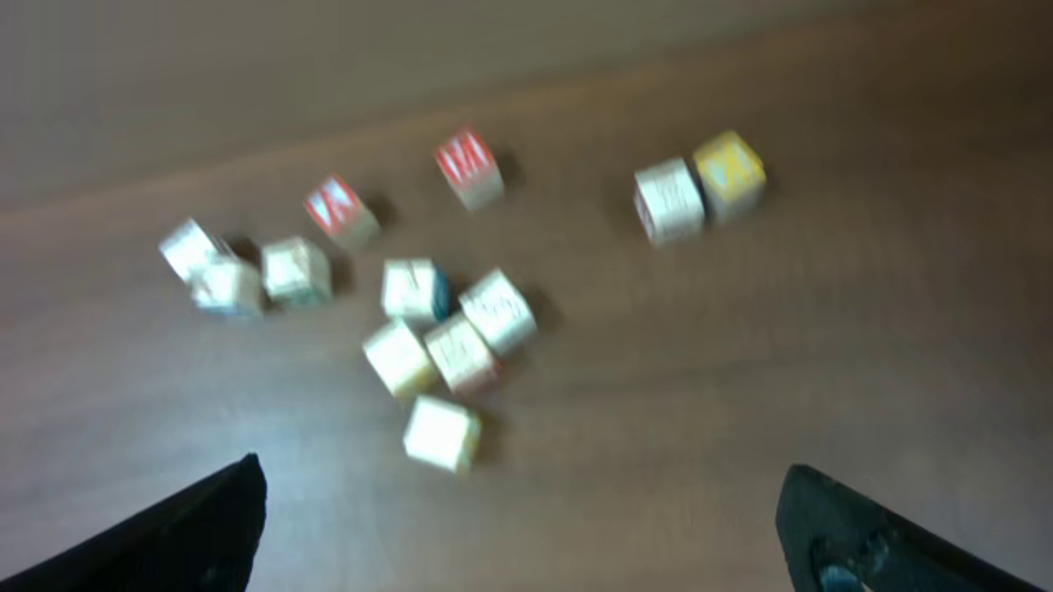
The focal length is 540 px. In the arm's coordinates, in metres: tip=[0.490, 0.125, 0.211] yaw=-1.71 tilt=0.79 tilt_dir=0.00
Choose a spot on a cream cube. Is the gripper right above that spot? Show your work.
Cream cube: pixel (440, 441)
Going straight down, the gripper lands at: (576, 491)
Offset right in the picture ≈ -0.071 m
Offset up in the picture ≈ 0.024 m
Picture right, in the arm's axes = (cos(yaw), sin(yaw)) = (cos(-1.71), sin(-1.71)) = (-0.139, -0.990)
Picture up, in the arm's axes = (-sin(yaw), cos(yaw)) = (0.990, -0.139)
Move = offset right × picture right + offset up × picture up = -0.071 × (-0.139, -0.990) + 0.024 × (0.990, -0.139) = (0.034, 0.067) m
Goal = tip + move = (0.490, 0.125) + (0.034, 0.067) = (0.524, 0.192) m
Distance to move = √(0.034² + 0.067²) = 0.075 m
Lined up (within 0.02 m)? 0.075 ≥ 0.02, so no
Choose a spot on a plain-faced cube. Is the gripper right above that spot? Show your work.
Plain-faced cube: pixel (496, 306)
Going straight down, the gripper lands at: (576, 491)
Offset right in the picture ≈ -0.042 m
Offset up in the picture ≈ 0.099 m
Picture right, in the arm's axes = (cos(yaw), sin(yaw)) = (cos(-1.71), sin(-1.71)) = (-0.139, -0.990)
Picture up, in the arm's axes = (-sin(yaw), cos(yaw)) = (0.990, -0.139)
Move = offset right × picture right + offset up × picture up = -0.042 × (-0.139, -0.990) + 0.099 × (0.990, -0.139) = (0.104, 0.028) m
Goal = tip + move = (0.490, 0.125) + (0.104, 0.028) = (0.594, 0.153) m
Distance to move = √(0.104² + 0.028²) = 0.108 m
Lined up (within 0.02 m)? 0.108 ≥ 0.02, so no
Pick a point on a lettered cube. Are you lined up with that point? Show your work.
Lettered cube: pixel (463, 155)
Going straight down, the gripper lands at: (576, 491)
Offset right in the picture ≈ -0.066 m
Offset up in the picture ≈ 0.205 m
Picture right, in the arm's axes = (cos(yaw), sin(yaw)) = (cos(-1.71), sin(-1.71)) = (-0.139, -0.990)
Picture up, in the arm's axes = (-sin(yaw), cos(yaw)) = (0.990, -0.139)
Move = offset right × picture right + offset up × picture up = -0.066 × (-0.139, -0.990) + 0.205 × (0.990, -0.139) = (0.212, 0.037) m
Goal = tip + move = (0.490, 0.125) + (0.212, 0.037) = (0.702, 0.162) m
Distance to move = √(0.212² + 0.037²) = 0.215 m
Lined up (within 0.02 m)? 0.215 ≥ 0.02, so no
